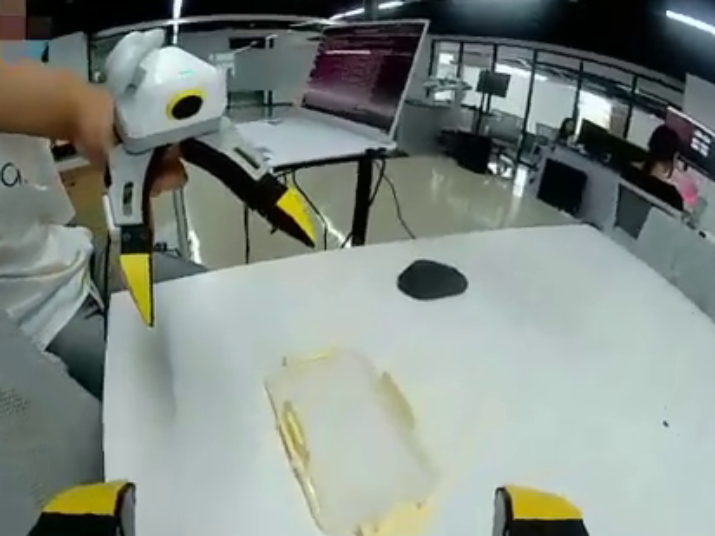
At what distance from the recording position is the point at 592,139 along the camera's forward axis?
3.739 metres

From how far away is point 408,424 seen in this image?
0.304 m

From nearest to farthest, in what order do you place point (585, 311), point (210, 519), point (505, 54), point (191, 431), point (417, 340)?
point (210, 519) < point (191, 431) < point (417, 340) < point (585, 311) < point (505, 54)

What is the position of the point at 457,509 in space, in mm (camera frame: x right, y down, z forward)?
(87, 187, 237)

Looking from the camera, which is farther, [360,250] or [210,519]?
[360,250]

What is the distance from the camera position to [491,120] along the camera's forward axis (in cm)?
481.5

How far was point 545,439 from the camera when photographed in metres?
0.302

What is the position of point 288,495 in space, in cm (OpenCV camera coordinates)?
(-4.8, 17.2, 23.5)

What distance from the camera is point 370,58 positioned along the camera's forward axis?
0.626m

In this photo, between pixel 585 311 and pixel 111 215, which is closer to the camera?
pixel 111 215

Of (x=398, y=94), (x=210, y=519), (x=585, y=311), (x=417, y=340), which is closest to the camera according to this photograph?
(x=210, y=519)

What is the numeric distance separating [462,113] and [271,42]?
9.726ft

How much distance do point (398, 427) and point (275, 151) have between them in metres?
0.455

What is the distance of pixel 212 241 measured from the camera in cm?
219.6

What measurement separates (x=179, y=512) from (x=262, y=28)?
18.901 ft

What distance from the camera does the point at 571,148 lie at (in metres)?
3.794

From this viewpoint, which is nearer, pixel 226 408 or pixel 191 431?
pixel 191 431

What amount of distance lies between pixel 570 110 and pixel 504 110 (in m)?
0.990

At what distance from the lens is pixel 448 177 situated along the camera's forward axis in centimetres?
424.8

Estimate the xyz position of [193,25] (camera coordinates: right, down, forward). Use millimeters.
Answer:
(-2164, -3616, 4029)

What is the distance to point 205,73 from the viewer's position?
204mm

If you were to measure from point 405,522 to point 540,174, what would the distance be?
462.6cm

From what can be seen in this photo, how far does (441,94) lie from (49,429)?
5852 mm
